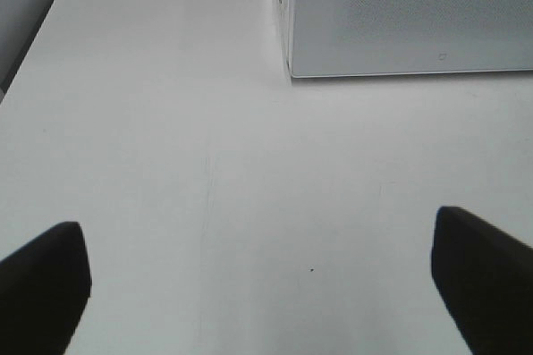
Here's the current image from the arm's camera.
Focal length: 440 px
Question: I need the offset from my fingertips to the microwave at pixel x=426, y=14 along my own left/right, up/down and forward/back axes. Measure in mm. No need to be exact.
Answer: To get to the microwave at pixel x=426, y=14: 179 millimetres to the right, 27 millimetres up and 383 millimetres forward.

